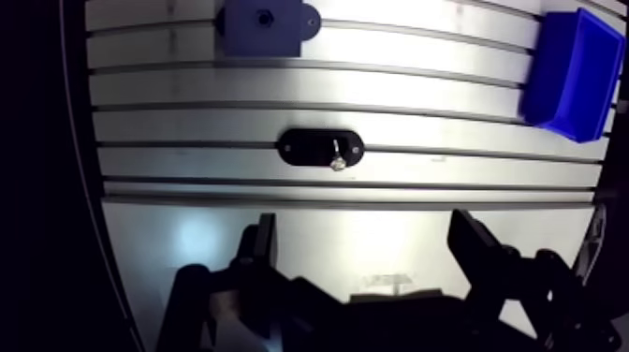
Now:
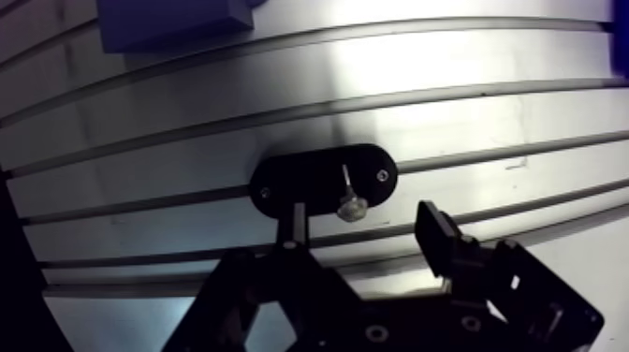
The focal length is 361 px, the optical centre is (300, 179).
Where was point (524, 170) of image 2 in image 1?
[442, 164]
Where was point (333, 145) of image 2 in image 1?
[331, 128]
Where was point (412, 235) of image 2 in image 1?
[366, 189]
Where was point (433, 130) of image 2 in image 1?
[389, 130]
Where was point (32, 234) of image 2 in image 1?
[103, 154]
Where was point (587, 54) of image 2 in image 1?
[500, 101]
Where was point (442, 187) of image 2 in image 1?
[388, 163]
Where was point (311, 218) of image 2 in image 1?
[311, 167]
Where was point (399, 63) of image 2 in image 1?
[377, 89]
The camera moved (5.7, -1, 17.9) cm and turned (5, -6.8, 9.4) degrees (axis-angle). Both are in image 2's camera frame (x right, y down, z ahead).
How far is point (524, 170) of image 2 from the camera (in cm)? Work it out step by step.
Match in image 1: (442, 164)
Lens distortion: too large to triangulate
Depth ≈ 25.0 cm
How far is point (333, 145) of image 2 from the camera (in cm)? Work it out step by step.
Match in image 1: (331, 128)
Lens distortion: small
With the camera's turn undone = (331, 128) rotated by (-5, 6.8, -9.4) degrees = (368, 151)
Parallax in x = 368 - 333 = 35 px
Pixels from centre = 368 - 300 = 68 px
Depth = (focal length · move right - pixels from centre · move ahead) / parallax = (361 · 5.7 - 68 · 17.9) / 35 = (2057.7 - 1217.2) / 35 = 840.5 / 35 = 24.0 cm
